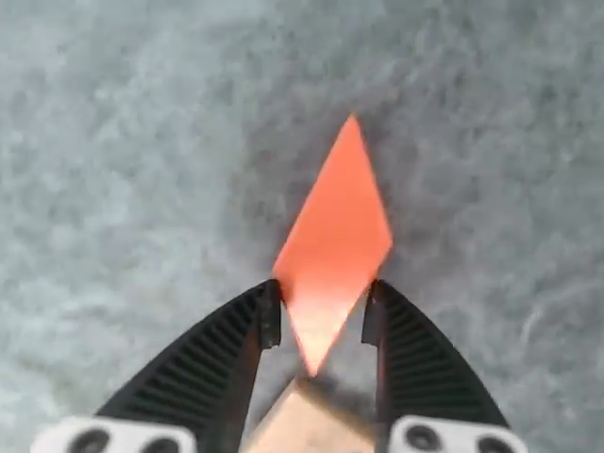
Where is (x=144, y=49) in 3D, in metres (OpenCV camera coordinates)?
(-0.041, -0.046, 0.116)

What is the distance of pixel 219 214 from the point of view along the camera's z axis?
126 millimetres

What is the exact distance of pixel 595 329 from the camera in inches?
4.71

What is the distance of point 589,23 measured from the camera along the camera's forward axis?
99 mm

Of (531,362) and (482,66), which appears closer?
(482,66)

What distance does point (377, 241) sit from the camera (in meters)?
0.11

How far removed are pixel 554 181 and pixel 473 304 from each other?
39 millimetres

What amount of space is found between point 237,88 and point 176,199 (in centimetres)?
3.7

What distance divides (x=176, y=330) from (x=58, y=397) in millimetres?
56

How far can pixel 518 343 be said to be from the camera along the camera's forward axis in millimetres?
124

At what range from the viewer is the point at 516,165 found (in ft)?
0.36

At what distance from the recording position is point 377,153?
114 millimetres

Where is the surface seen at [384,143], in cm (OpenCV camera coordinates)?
(2.3, -2.0, 11.3)

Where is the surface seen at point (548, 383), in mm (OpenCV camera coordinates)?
(74, 48, 126)

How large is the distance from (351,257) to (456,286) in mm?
33

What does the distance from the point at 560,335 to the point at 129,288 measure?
0.13 metres

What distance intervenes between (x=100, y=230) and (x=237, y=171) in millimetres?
49

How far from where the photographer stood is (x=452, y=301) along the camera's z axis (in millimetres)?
123

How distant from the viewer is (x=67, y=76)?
0.12 metres
